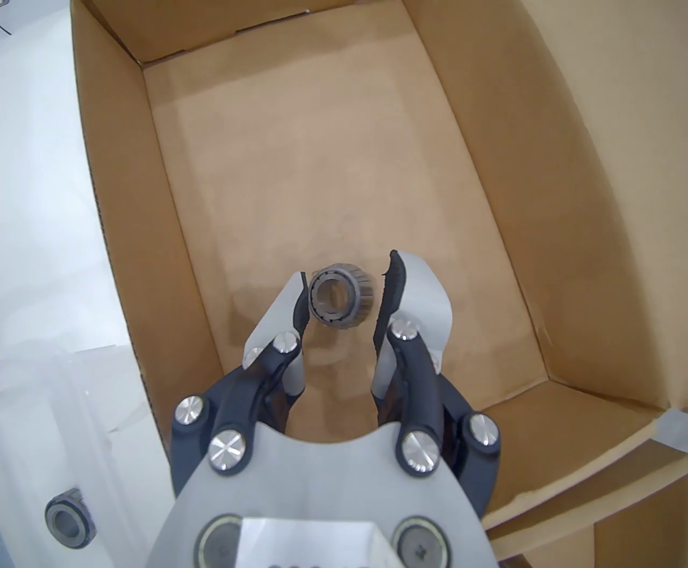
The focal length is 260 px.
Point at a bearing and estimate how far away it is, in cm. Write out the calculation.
Position in the image: (341, 297)
Edges: (341, 263), (341, 329)
Apparent size = 329 − 263 = 66 px
True size ≈ 3.2 cm
Distance from the camera = focal length × true size / apparent size = 260 × 3.2 / 66 = 12.6 cm
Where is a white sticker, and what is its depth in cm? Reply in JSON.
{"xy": [308, 542], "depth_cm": 4.2}
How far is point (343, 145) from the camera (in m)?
0.167
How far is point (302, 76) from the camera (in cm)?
17.0
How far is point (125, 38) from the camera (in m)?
0.148
